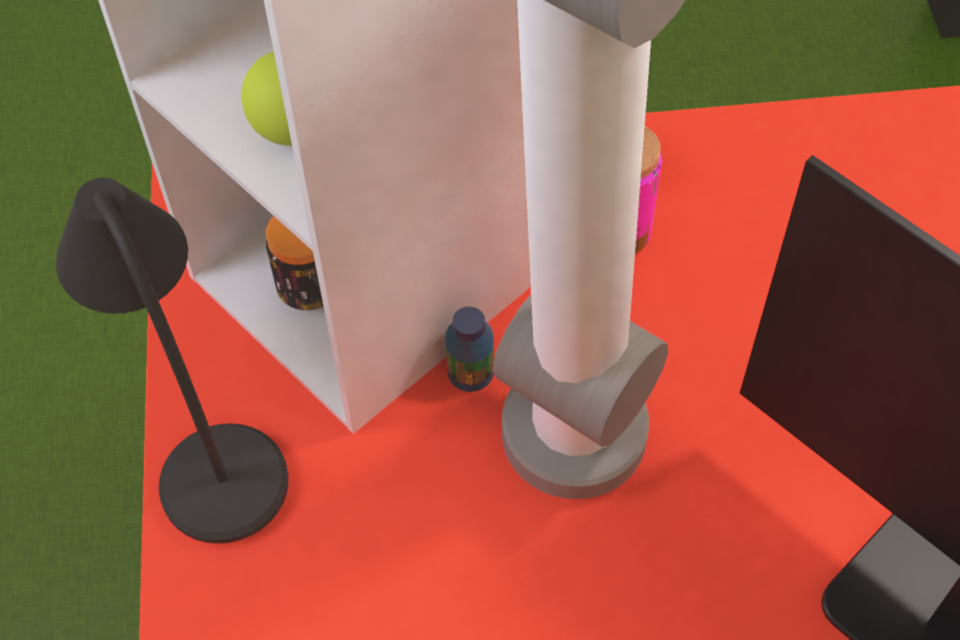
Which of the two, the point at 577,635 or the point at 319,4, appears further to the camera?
the point at 577,635

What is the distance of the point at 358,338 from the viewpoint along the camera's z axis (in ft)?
4.063

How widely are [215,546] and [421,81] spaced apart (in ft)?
1.612

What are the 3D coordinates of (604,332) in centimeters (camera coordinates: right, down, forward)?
(9.7, 1.0, 111.3)

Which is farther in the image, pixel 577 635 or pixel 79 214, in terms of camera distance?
pixel 577 635

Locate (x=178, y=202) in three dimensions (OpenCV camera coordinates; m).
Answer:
(-0.283, -0.110, 1.346)

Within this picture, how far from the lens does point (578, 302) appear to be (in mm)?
1064

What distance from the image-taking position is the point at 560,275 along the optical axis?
1.039 metres

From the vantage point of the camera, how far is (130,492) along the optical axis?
7.131 feet

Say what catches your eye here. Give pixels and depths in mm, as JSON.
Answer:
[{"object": "bottle", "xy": [469, 350], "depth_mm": 1318}]

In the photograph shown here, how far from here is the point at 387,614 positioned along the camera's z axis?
1258 millimetres

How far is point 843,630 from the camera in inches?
48.68

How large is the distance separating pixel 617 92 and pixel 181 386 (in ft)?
1.631

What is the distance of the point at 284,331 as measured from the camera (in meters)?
1.406

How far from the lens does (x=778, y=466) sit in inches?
52.36

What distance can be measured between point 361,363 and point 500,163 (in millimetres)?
217

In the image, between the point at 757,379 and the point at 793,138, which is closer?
the point at 757,379

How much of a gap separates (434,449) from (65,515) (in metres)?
1.012
